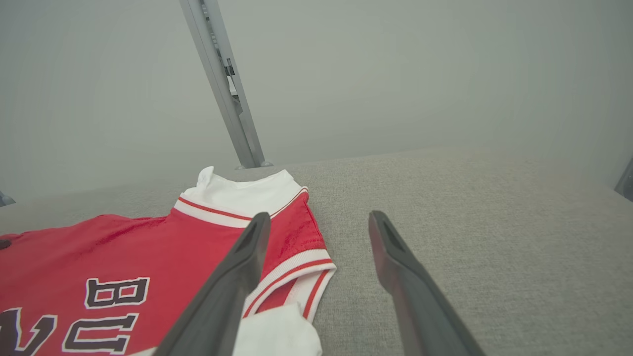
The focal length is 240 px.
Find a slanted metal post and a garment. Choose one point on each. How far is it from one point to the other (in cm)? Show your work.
Slanted metal post: pixel (223, 84), depth ≈ 57.5 cm
Garment: pixel (123, 247), depth ≈ 23.2 cm
Difference in the image plane ≈ 31.9 cm
Depth difference = 57.5 − 23.2 = 34.3 cm
Straight-line distance = √(difference in the image plane² + depth difference²) = √(31.9² + 34.3²) = 46.8 cm
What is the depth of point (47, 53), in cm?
55.0
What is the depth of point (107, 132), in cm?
66.5
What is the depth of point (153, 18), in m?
0.50
